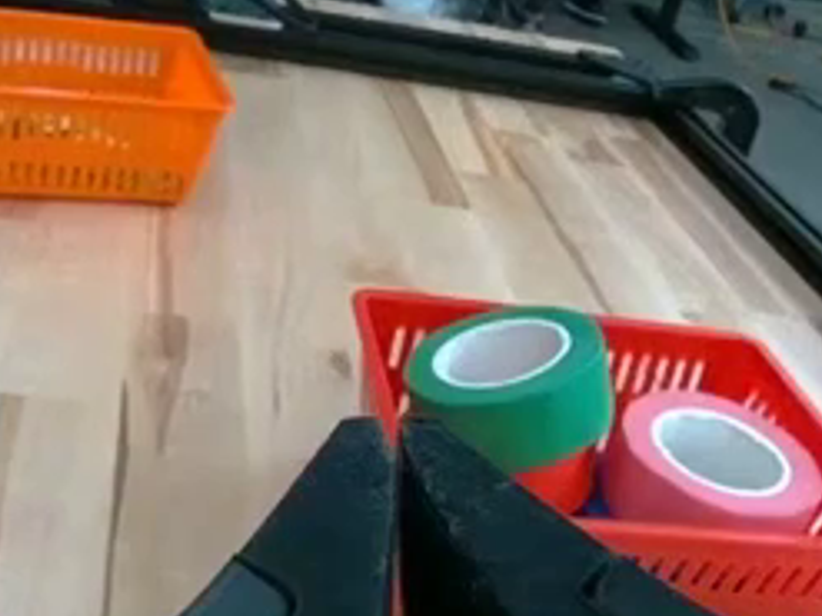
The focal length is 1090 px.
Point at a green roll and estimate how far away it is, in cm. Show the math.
Position in the image: (510, 371)
Opposite edges: (413, 415), (607, 367)
Span in pixels = √((607 - 413)² + (415 - 367)²) = 200 px
Physical span ≈ 5.9 cm
Depth = focal length × physical span / span in pixels = 1090 × 5.9 / 200 = 32.2 cm
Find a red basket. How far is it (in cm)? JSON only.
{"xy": [770, 581], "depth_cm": 30.3}
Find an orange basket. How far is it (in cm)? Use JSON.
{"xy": [54, 104], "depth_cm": 46.6}
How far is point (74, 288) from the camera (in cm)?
43.9
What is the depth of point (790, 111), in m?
3.883
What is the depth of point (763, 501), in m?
0.312
